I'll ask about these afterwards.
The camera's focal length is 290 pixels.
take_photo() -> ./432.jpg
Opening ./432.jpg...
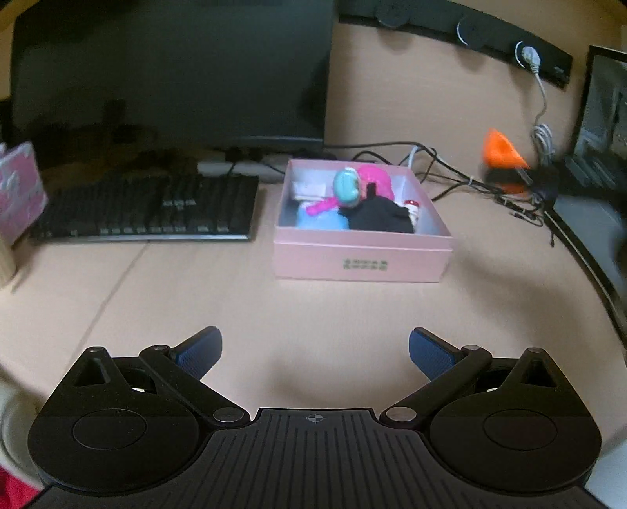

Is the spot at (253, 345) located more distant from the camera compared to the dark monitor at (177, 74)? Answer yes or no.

No

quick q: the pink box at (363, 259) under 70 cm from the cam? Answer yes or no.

Yes

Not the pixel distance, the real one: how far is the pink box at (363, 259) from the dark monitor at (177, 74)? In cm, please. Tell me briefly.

Estimated: 38.4 cm.

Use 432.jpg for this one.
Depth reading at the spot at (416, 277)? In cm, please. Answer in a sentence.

That's 32.9 cm.

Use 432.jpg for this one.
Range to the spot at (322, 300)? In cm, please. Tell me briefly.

Around 30.8 cm.

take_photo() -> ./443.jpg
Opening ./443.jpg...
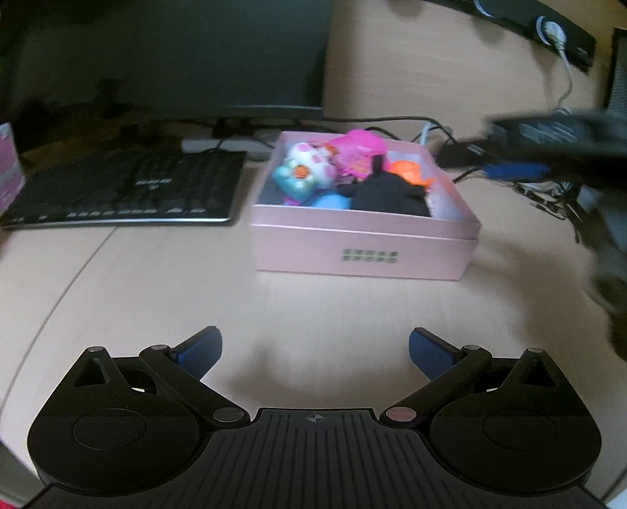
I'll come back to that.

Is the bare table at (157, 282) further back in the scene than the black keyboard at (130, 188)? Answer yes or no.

No

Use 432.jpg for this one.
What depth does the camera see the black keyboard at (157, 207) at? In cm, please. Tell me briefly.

Somewhere near 37.7 cm.

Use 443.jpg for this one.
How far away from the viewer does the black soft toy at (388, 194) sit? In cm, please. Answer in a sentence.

That's 25.8 cm.

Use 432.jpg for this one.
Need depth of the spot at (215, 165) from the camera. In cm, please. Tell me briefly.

Somewhere near 51.4 cm.

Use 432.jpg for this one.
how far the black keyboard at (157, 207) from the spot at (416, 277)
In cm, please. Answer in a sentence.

It comes to 36.1 cm.

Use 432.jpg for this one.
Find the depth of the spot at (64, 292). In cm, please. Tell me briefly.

About 28.1 cm.

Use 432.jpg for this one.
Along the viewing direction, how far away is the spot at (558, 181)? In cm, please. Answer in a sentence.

It's about 11.2 cm away.

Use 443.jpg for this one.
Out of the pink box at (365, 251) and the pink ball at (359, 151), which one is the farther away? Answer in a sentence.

It's the pink ball.

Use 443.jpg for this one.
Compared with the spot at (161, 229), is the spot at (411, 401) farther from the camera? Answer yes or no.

No

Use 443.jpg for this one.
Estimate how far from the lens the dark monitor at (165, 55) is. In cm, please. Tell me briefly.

28.6 cm.

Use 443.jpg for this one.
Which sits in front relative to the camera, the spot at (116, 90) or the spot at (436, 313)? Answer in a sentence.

The spot at (436, 313) is closer.

